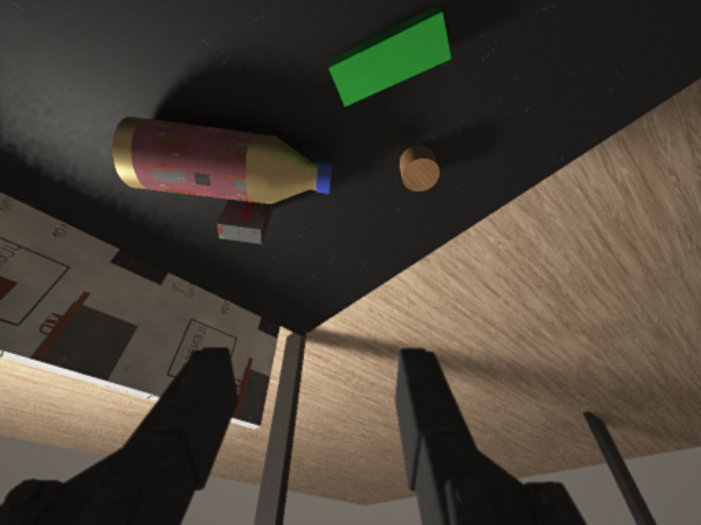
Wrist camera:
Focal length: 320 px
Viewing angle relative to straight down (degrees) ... 45
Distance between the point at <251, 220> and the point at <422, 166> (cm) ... 18.1
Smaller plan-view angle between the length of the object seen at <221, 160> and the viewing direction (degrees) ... 83
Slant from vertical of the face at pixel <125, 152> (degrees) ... 60
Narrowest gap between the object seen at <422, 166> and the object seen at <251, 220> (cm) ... 14.7
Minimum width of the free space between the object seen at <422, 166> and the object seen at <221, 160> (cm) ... 7.1
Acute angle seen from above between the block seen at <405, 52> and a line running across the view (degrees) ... 23
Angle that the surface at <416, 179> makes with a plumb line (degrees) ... 90
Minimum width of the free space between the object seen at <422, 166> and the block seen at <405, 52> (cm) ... 7.1
